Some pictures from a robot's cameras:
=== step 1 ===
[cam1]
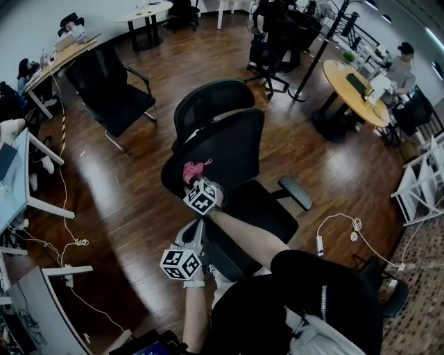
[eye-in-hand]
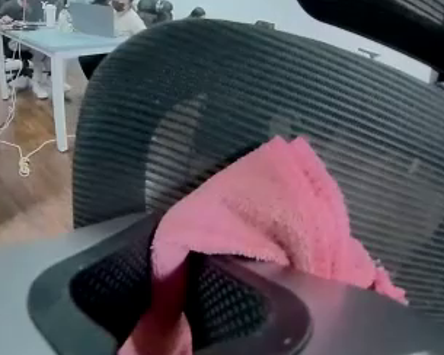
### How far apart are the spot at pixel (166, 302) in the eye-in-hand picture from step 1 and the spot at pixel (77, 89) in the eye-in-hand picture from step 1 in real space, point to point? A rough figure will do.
101 in.

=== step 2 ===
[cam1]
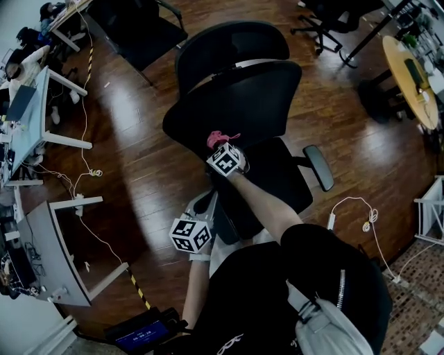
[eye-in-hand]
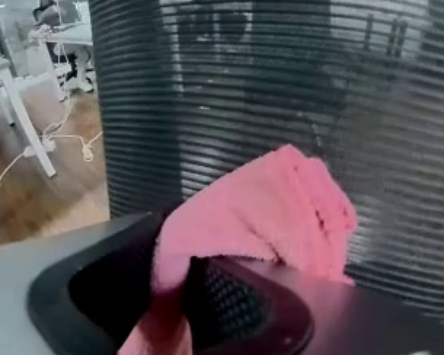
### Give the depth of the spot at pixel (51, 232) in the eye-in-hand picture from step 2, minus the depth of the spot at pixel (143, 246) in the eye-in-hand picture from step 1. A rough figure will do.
32 in.

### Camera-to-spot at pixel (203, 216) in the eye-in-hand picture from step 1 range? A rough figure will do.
4 in.

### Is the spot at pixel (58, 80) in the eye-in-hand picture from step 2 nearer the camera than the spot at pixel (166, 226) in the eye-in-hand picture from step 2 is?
No.

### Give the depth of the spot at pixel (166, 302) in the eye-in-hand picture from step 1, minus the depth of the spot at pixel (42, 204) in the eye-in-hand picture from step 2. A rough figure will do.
-35 in.

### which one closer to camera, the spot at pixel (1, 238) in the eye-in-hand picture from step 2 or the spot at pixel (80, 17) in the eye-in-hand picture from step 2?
The spot at pixel (1, 238) in the eye-in-hand picture from step 2.

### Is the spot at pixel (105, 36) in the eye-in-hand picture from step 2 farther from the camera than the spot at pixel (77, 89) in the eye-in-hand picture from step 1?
No.

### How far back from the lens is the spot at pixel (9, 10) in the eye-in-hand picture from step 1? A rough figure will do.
39 in.

